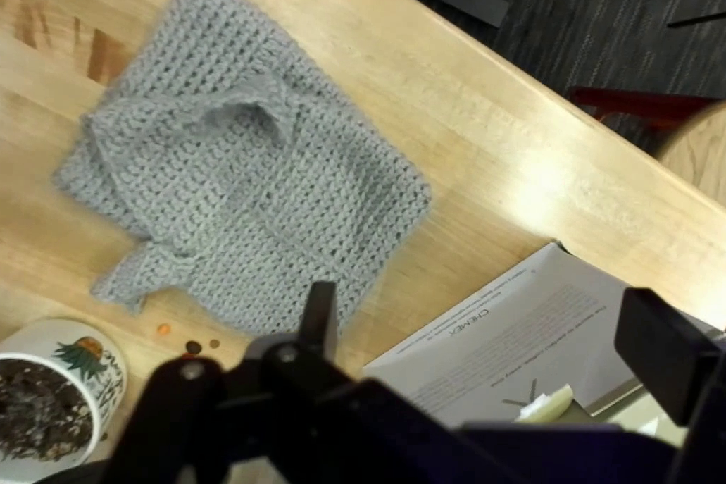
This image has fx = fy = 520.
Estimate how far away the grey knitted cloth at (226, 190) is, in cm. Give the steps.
Physical size ≈ 18.0 cm
Opposite edges: (104, 97), (362, 295)
Size in the image = √((362 − 104)² + (295 − 97)²) = 325 px
Depth = focal length × physical size ÷ size in the image = 520 × 18.0 ÷ 325 = 28.8 cm
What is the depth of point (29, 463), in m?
0.299
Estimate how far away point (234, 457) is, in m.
0.113
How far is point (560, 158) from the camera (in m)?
0.337
